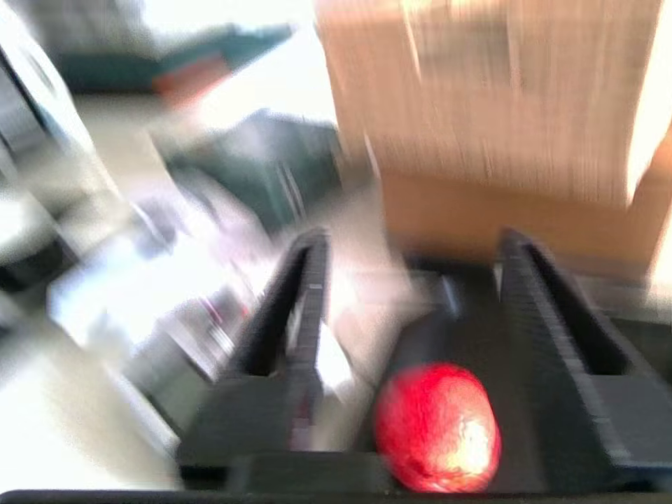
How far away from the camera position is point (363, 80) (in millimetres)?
407

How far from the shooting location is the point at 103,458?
1.304ft

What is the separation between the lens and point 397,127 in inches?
16.30

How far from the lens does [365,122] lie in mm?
429

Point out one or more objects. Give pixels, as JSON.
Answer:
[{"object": "cardboard box", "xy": [509, 106]}]

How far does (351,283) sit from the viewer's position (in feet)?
1.690

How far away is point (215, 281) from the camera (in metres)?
0.470

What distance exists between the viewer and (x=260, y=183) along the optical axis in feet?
2.091
